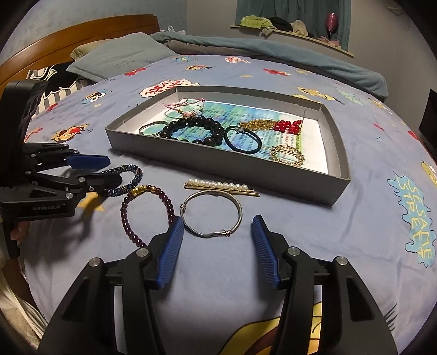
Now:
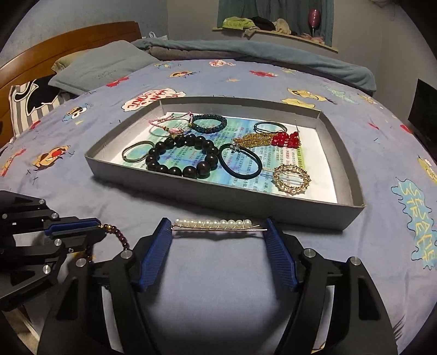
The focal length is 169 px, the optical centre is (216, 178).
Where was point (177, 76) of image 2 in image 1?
[193, 69]
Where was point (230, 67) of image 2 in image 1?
[245, 64]
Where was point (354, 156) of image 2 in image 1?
[351, 147]
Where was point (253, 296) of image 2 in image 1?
[240, 246]
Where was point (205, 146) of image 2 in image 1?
[213, 127]
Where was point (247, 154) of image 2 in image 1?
[249, 135]
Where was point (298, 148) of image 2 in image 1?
[297, 134]
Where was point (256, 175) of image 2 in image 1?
[255, 152]
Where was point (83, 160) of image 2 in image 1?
[102, 135]
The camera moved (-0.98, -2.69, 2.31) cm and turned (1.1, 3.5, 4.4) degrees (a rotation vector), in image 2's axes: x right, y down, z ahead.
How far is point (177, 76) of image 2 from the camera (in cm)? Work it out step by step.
Same point in image 1: (193, 69)
Lens distortion: too large to triangulate
Depth by eye ≈ 55.9 cm
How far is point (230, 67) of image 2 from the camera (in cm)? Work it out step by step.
Same point in image 1: (245, 64)
Lens distortion: too large to triangulate
Depth by eye ≈ 66.4 cm
